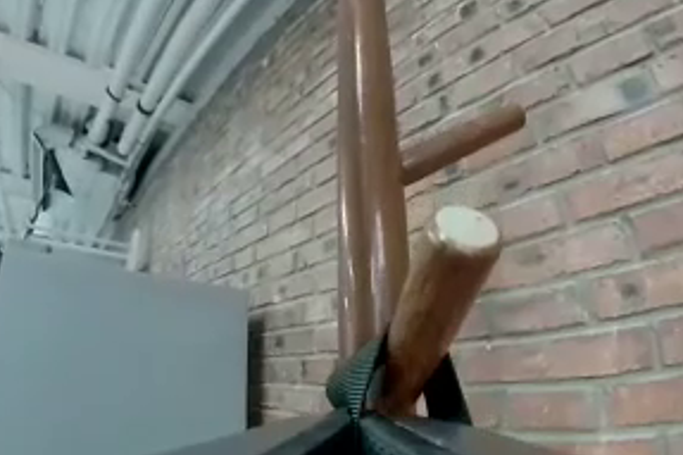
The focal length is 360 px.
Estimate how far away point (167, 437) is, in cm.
54.9
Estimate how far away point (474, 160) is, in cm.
50.6
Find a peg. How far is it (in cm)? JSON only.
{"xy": [434, 282], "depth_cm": 7.4}
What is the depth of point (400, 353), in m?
0.088
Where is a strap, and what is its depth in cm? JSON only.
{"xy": [358, 384], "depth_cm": 9.1}
